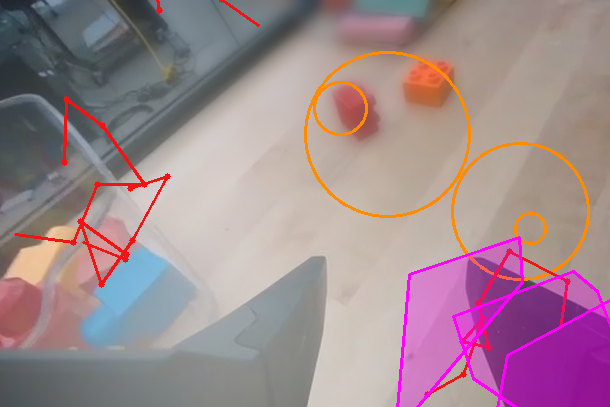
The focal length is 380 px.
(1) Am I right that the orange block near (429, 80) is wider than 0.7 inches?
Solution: yes
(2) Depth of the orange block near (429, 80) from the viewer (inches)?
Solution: The orange block near (429, 80) sits about 11.6 inches away.
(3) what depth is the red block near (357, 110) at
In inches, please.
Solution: Its depth is about 11.1 inches.
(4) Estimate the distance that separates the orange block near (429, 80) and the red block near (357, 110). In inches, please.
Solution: I get 2.5 inches.
